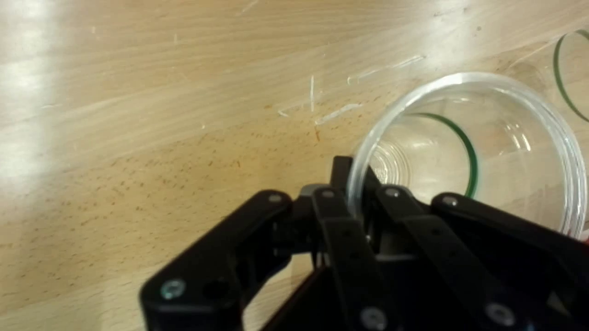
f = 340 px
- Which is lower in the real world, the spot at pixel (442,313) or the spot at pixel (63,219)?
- the spot at pixel (63,219)
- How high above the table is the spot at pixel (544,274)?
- 17.8 centimeters
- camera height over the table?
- 26.5 centimeters
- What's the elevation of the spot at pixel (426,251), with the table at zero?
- 18.1 centimeters
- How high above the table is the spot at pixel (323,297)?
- 18.5 centimeters
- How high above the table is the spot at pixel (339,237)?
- 17.0 centimeters
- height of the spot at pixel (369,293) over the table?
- 19.4 centimeters
